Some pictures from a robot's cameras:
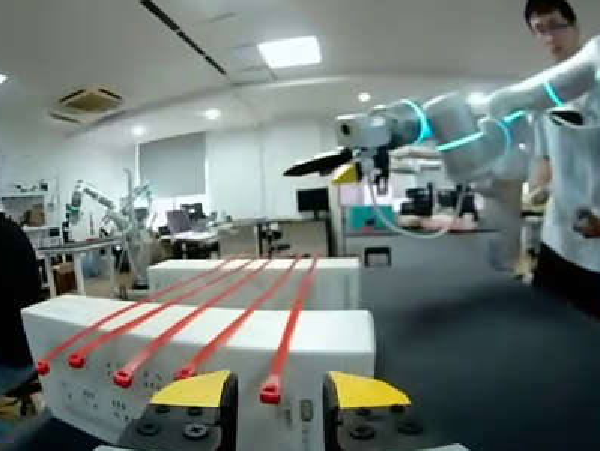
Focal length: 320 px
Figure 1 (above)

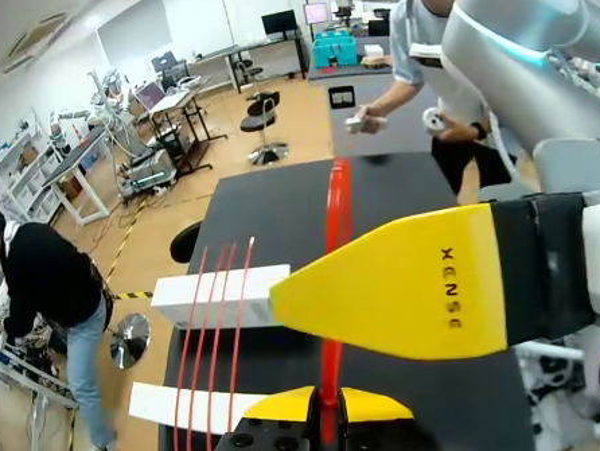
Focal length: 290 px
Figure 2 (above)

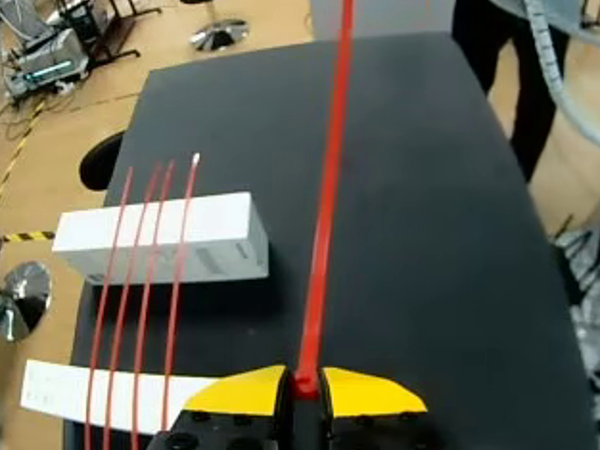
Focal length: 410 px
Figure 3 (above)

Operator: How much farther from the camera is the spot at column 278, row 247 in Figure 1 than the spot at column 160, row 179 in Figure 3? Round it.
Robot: 3.5m
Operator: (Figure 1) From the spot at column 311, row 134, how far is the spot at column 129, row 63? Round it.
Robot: roughly 3.2m
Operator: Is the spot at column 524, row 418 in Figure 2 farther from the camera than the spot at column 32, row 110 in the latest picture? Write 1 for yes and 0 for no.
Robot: 0
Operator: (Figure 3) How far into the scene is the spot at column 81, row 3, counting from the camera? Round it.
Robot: roughly 2.0m
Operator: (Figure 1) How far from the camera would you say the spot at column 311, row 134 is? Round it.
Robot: roughly 5.2m
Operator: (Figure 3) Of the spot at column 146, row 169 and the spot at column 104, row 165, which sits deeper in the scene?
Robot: the spot at column 104, row 165
